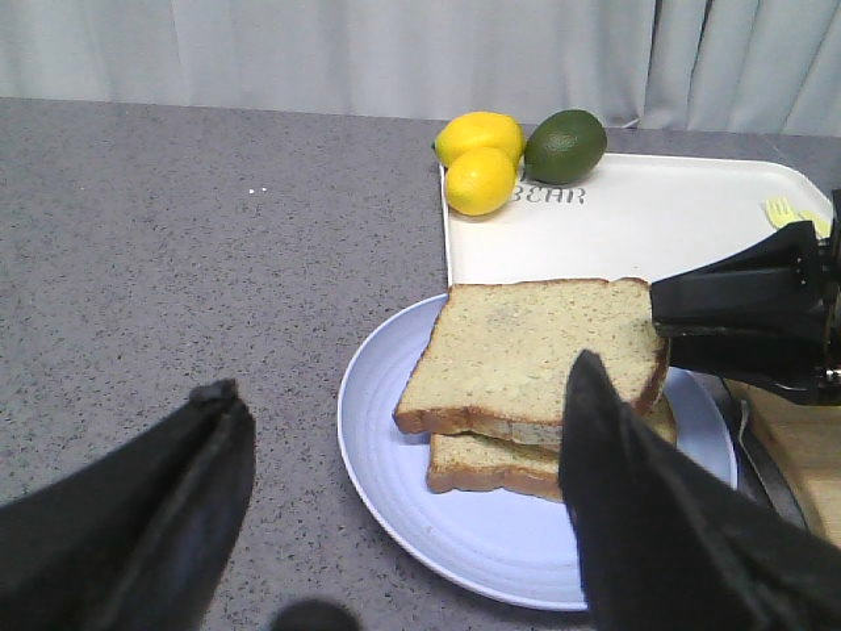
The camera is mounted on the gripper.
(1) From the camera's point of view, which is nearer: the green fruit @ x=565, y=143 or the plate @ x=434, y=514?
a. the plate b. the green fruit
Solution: a.
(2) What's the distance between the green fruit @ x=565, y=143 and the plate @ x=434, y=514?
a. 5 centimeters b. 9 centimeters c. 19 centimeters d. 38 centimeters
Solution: d.
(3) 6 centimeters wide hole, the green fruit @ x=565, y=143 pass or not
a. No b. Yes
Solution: a.
